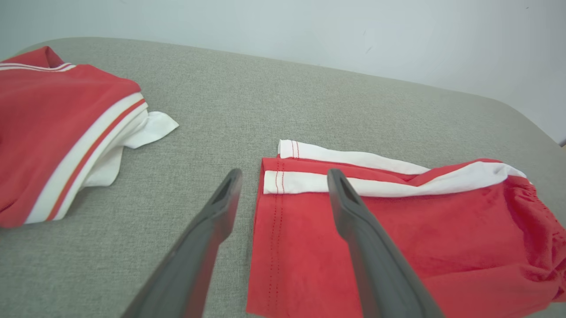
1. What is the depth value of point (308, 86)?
Approx. 0.310 metres
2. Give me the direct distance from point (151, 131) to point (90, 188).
Approx. 0.062 metres
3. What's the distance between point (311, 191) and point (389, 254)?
Approx. 0.113 metres
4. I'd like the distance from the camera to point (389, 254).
Approx. 0.063 metres
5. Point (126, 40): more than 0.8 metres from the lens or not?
No
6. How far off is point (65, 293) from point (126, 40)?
Approx. 0.362 metres
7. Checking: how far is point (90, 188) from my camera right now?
Approx. 0.157 metres
